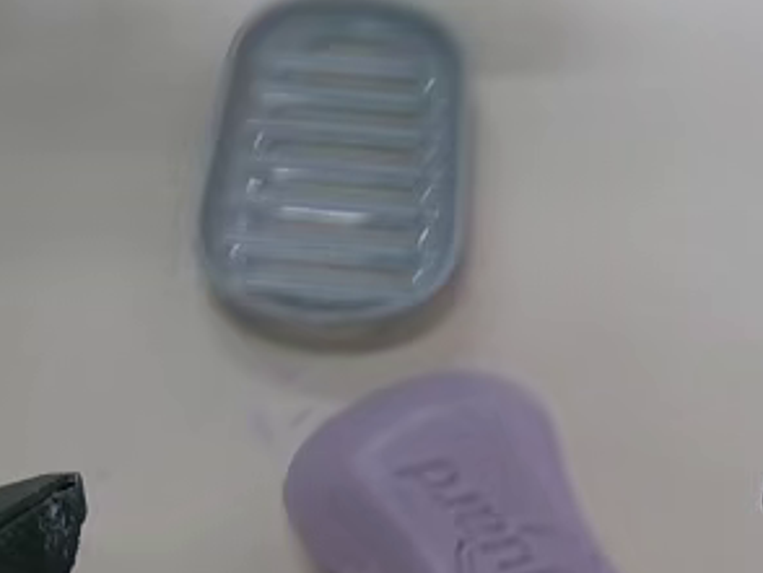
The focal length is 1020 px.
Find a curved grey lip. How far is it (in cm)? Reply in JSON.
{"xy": [315, 325], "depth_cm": 20.0}
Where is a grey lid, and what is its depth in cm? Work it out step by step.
Location: (338, 164)
Opposite edges: (211, 162), (465, 173)
Apparent size = sqrt((465 - 211)**2 + (173 - 162)**2) = 254 px
Physical size ~ 5.6 cm
Depth = focal length * physical size / apparent size = 1020 * 5.6 / 254 = 22.5 cm
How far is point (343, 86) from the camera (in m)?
0.240
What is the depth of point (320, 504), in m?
0.172
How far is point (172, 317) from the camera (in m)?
0.204
